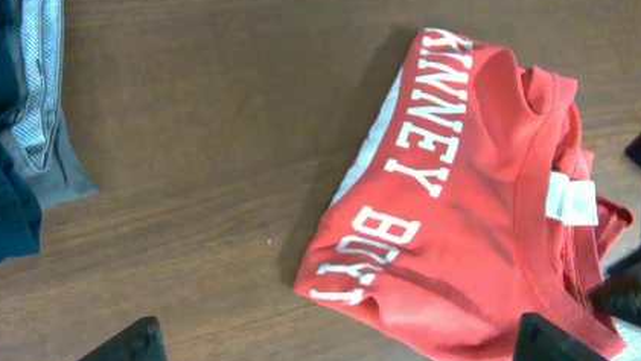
The distance from the camera to the point at (258, 44) comes out to 381 mm.
Measured point to point, the point at (149, 285) and the point at (460, 51) are 280 mm apart.
The camera depth at the point at (110, 200) is 341 mm.
